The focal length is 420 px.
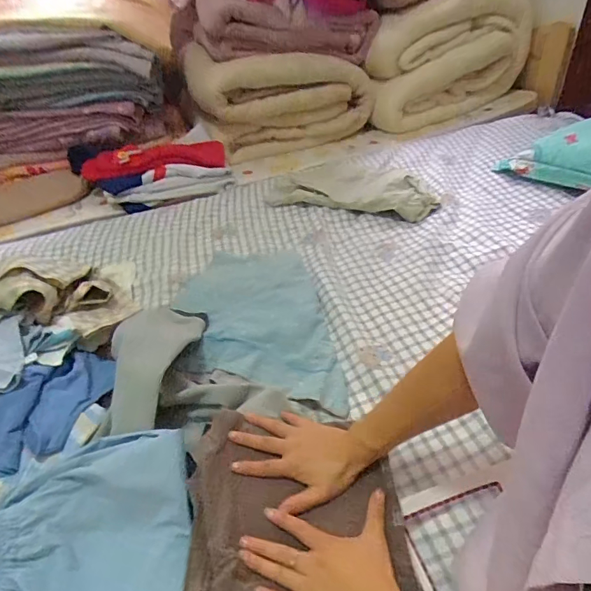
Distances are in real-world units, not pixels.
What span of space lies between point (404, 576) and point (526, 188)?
844 mm

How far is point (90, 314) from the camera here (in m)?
0.71

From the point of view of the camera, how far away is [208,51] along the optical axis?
134.9cm

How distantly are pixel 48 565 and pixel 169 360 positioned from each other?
9.67 inches

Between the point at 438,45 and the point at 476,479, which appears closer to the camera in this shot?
the point at 476,479

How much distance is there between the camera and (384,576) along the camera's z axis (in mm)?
336

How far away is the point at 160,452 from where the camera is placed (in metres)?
0.46

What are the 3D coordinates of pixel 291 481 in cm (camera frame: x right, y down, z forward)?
(-0.4, 19.7, 44.4)

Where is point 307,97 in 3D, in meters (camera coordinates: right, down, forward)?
(0.033, -0.561, 1.188)

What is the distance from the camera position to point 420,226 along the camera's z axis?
0.86 metres

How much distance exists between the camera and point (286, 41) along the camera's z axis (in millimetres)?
1131

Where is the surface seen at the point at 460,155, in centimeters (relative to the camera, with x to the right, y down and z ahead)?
(42.1, -35.6, 106.7)

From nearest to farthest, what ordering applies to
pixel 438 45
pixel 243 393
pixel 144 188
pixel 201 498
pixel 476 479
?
pixel 201 498 → pixel 476 479 → pixel 243 393 → pixel 144 188 → pixel 438 45

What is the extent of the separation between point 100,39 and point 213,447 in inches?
44.60

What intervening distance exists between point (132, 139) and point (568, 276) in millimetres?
1273

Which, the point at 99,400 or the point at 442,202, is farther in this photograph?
the point at 442,202

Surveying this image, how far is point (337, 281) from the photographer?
0.74 metres

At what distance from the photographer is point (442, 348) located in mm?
385

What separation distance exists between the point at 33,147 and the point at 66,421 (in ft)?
3.31

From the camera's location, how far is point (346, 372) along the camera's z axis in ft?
1.99

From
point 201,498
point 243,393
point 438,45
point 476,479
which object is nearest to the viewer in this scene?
point 201,498

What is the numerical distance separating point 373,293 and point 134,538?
492mm

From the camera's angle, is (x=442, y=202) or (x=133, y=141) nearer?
(x=442, y=202)
